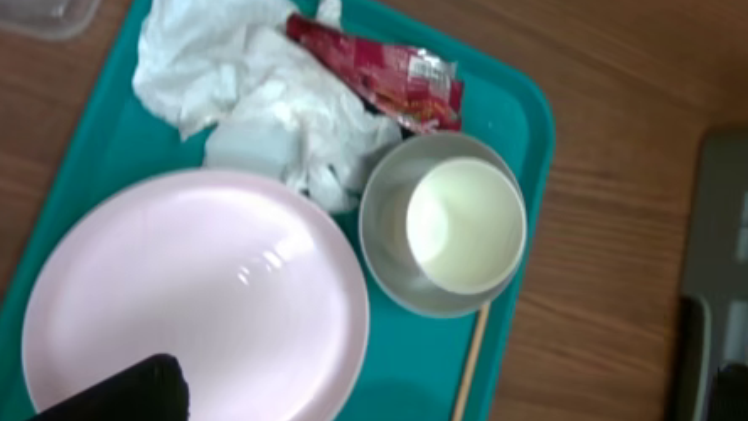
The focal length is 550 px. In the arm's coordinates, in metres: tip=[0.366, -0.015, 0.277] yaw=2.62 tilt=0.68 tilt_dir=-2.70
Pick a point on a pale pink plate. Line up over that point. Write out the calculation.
Pale pink plate: pixel (203, 271)
Where the gripper would land: (262, 277)
Error right in the picture ≈ -0.035 m
Error up in the picture ≈ 0.004 m
Picture right, in the arm's axes = (cos(yaw), sin(yaw)) = (cos(2.62), sin(2.62)) = (-0.867, 0.498)
Picture up, in the arm's axes = (-sin(yaw), cos(yaw)) = (-0.498, -0.867)
Move = error right * picture right + error up * picture up = -0.035 * (-0.867, 0.498) + 0.004 * (-0.498, -0.867) = (0.028, -0.021) m
Target = tip + move = (0.366, -0.015) + (0.028, -0.021) = (0.394, -0.036) m
Distance to move = sqrt(0.028^2 + (-0.021)^2) = 0.035 m
Lined up before the move (within 0.02 m)? 0.035 >= 0.02, so no
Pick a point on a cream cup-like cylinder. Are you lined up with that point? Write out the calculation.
Cream cup-like cylinder: pixel (465, 206)
Where the gripper would land: (262, 277)
Error right in the picture ≈ 0.108 m
Error up in the picture ≈ 0.046 m
Picture right, in the arm's axes = (cos(yaw), sin(yaw)) = (cos(2.62), sin(2.62)) = (-0.867, 0.498)
Picture up, in the arm's axes = (-sin(yaw), cos(yaw)) = (-0.498, -0.867)
Move = error right * picture right + error up * picture up = 0.108 * (-0.867, 0.498) + 0.046 * (-0.498, -0.867) = (-0.117, 0.014) m
Target = tip + move = (0.366, -0.015) + (-0.117, 0.014) = (0.249, -0.001) m
Distance to move = sqrt((-0.117)^2 + 0.014^2) = 0.118 m
Lined up (within 0.02 m)? 0.118 >= 0.02, so no
